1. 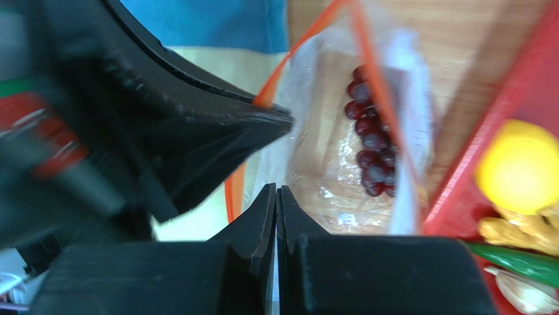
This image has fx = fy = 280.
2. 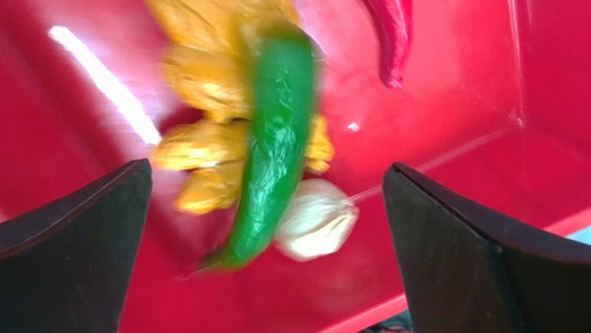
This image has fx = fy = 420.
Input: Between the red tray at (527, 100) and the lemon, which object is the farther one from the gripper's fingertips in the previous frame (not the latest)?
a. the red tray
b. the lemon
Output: a.
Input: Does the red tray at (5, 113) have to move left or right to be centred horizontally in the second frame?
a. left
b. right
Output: b.
